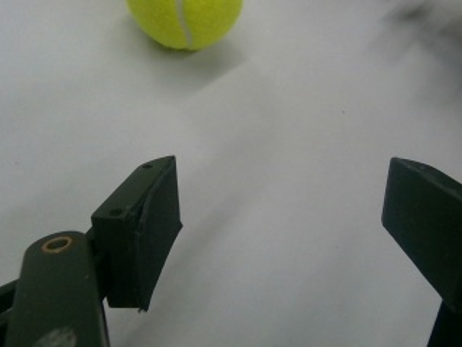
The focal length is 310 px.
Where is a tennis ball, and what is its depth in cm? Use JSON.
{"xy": [185, 25], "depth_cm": 16.0}
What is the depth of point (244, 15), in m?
0.23
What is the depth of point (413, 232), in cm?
9.0
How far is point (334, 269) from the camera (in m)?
0.17
